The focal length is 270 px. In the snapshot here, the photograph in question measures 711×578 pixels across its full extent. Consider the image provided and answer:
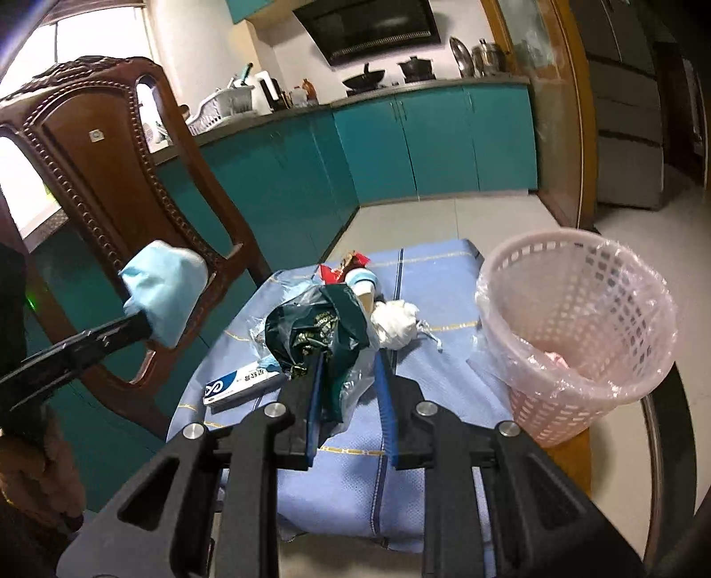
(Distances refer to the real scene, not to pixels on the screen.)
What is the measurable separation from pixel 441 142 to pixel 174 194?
1479 millimetres

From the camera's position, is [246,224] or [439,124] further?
[439,124]

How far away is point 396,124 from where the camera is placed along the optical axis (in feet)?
4.764

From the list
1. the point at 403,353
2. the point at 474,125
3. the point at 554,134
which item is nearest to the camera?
the point at 403,353

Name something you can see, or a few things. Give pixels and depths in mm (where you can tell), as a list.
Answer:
- carved wooden chair [111,178]
- dark green plastic wrapper [320,331]: 125 mm
- white crumpled tissue [398,325]: 285 mm
- red wrapper [342,269]
- lined pink basket [578,338]: 330 mm
- white-blue box [242,385]: 308 mm

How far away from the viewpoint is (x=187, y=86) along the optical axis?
1.032 m

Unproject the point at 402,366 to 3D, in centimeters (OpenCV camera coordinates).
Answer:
(5.6, 8.5, 28.8)

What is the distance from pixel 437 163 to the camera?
1.541 metres

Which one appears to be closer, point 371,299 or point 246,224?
point 371,299

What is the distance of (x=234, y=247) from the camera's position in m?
0.484

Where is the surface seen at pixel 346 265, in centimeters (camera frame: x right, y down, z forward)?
(-0.8, -3.7, 42.7)

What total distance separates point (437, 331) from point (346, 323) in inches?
8.63

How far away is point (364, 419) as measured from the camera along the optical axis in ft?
0.828

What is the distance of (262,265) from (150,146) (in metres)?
1.108

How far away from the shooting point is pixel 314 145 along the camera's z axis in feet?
4.302

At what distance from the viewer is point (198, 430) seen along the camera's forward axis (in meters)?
0.063

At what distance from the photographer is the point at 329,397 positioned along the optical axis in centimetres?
11.3

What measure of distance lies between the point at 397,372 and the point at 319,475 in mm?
137
